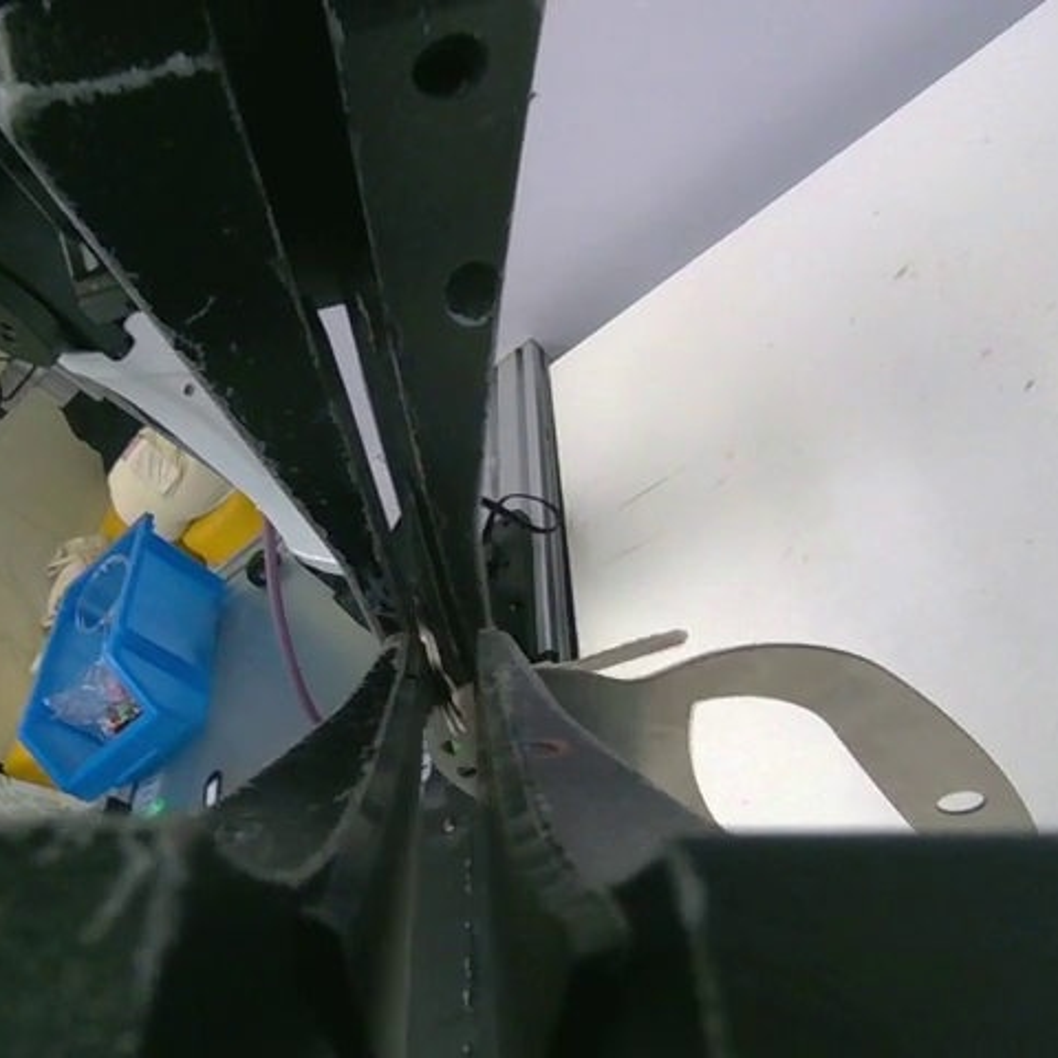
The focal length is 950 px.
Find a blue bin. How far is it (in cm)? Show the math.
Location: (142, 607)
Edge pixels: (86, 797), (170, 546)
Span in the image = sqrt((170 - 86)^2 + (797 - 546)^2) = 265 px
Physical span ≈ 25.5 cm
Distance = focal length * physical span / span in the image = 950 * 25.5 / 265 = 91.4 cm
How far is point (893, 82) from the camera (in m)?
0.655
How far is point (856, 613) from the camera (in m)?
0.447
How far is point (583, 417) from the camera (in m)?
0.706
